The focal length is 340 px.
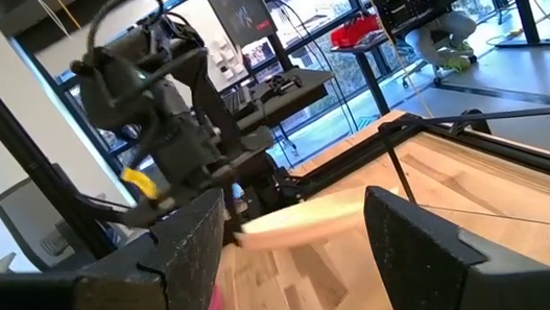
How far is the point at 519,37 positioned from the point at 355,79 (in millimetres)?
1611

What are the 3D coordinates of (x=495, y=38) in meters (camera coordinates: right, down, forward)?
(2.310, -1.229, 3.549)

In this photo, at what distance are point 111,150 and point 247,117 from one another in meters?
2.859

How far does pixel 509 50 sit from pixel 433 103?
99.6 centimetres

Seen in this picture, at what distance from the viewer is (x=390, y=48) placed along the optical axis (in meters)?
3.563

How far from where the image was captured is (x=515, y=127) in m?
2.189

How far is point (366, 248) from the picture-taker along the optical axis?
1.754 ft

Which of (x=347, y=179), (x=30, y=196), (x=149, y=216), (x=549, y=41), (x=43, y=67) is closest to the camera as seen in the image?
(x=149, y=216)

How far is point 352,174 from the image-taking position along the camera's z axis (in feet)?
2.472

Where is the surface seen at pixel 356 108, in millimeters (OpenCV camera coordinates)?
(852, -496, 3562)

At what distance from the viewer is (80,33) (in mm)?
3158

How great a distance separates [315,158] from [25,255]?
223.0 centimetres

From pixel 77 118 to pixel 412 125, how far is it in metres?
3.460

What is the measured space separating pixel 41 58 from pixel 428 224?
13.056 feet

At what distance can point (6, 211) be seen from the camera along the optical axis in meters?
2.056

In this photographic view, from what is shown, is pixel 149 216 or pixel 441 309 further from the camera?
pixel 149 216

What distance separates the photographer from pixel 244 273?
2.065ft

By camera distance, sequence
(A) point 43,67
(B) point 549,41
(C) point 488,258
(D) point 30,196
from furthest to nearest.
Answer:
(A) point 43,67
(B) point 549,41
(D) point 30,196
(C) point 488,258

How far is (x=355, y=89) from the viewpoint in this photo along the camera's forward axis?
3.584 m

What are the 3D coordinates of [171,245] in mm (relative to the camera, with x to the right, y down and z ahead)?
(-21, 18, 67)

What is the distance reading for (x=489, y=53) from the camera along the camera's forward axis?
342.3 centimetres

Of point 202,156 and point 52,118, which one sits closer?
point 202,156

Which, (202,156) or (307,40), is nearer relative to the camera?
(202,156)
